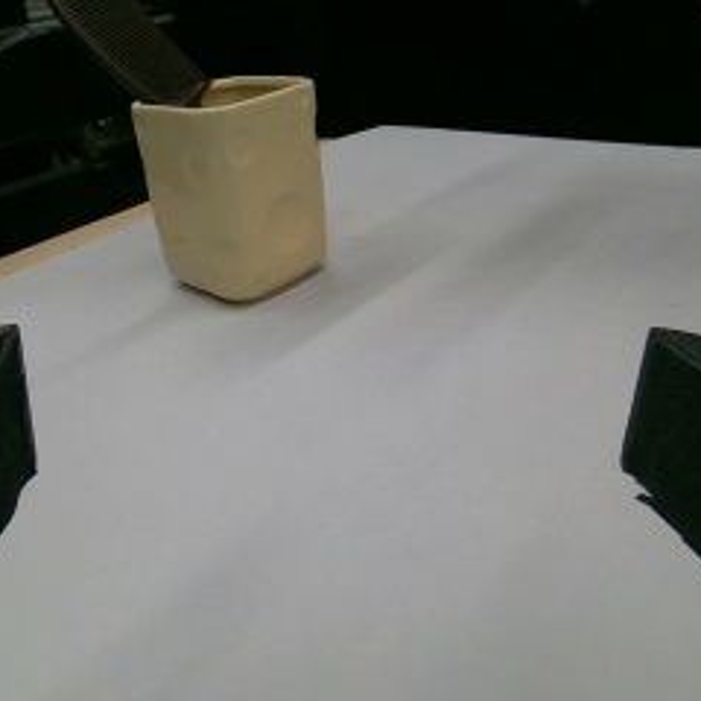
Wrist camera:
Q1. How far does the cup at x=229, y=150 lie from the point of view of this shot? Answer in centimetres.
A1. Roughly 31.7 cm from the viewpoint.

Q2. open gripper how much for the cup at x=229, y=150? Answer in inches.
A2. 3.8 in or so.

